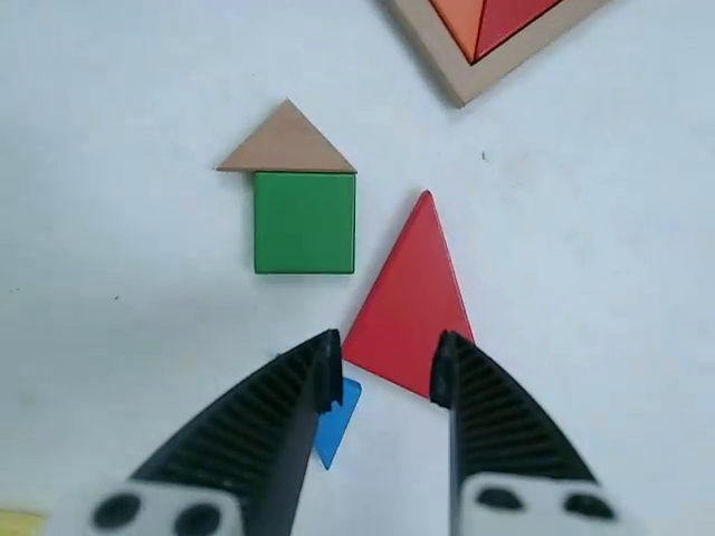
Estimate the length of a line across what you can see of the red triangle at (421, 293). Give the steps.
Actual size ≈ 3.8 cm
Edges: (380, 271), (467, 318)
Size in pixels = √((467 − 380)² + (318 − 271)²) = 99 px
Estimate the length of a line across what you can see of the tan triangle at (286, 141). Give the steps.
Actual size ≈ 2.5 cm
Edges: (286, 99), (286, 171)
Size in pixels = 171 − 99 = 72 px
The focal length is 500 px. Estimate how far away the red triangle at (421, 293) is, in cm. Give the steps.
Depth = focal length × actual size ÷ size in pixels = 500 × 3.8 ÷ 99 = 19.2 cm
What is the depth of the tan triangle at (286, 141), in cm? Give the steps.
Depth = focal length × actual size ÷ size in pixels = 500 × 2.5 ÷ 72 = 17.4 cm
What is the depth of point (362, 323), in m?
0.18
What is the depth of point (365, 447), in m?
0.20
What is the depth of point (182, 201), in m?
0.18
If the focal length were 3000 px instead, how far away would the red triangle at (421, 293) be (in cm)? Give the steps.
Depth = focal length × actual size ÷ size in pixels = 3000 × 3.8 ÷ 99 = 115.2 cm
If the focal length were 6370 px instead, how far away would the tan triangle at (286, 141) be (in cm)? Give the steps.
Depth = focal length × actual size ÷ size in pixels = 6370 × 2.5 ÷ 72 = 221.2 cm
